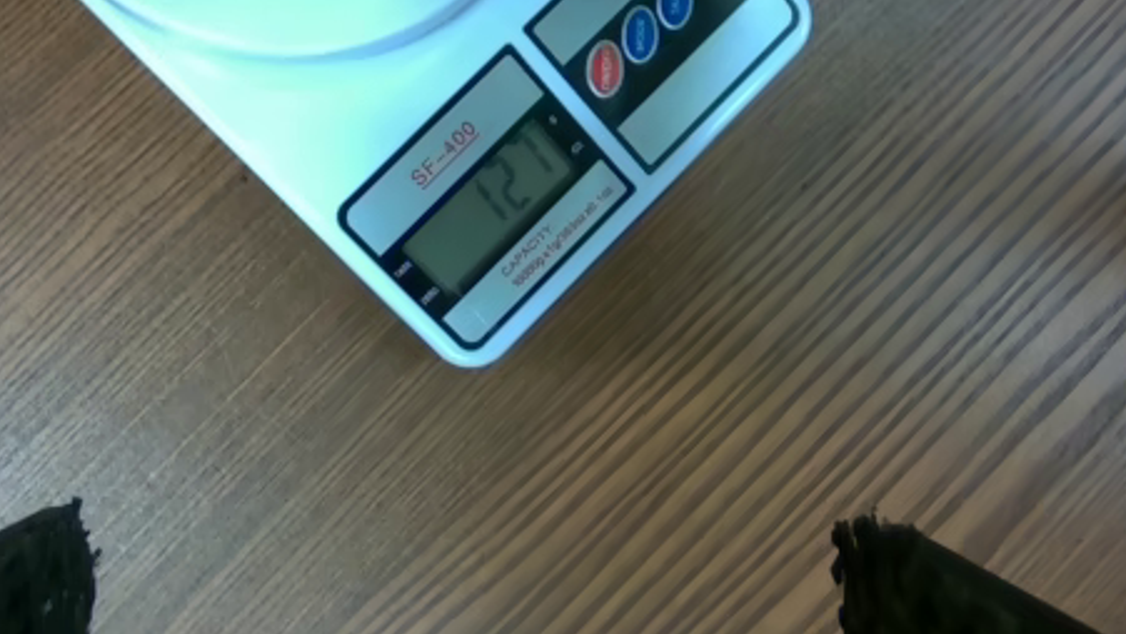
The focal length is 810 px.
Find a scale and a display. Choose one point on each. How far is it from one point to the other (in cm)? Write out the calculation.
Scale: at (470, 78), depth ≈ 22.1 cm
Display: at (520, 180), depth ≈ 22.8 cm
Gap across the image ≈ 3.0 cm
Depth gap = 22.8 - 22.1 = 0.7 cm
Distance = √(gap across the image² + depth gap²) = √(3.0² + 0.7²) = 3.1 cm
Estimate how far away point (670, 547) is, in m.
0.26
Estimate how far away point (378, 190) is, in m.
0.22
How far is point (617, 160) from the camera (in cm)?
23.3
